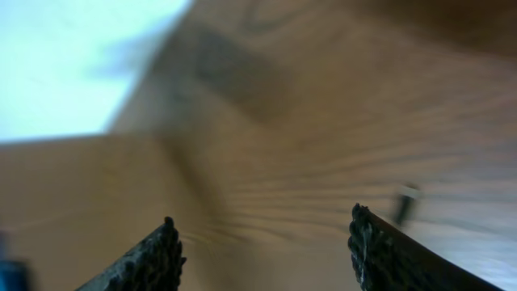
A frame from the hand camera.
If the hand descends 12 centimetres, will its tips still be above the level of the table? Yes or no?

Yes

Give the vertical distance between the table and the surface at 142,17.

5.9 centimetres

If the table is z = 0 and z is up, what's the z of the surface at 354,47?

0.0 centimetres

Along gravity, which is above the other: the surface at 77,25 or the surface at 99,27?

The surface at 77,25

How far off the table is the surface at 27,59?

18.6 centimetres

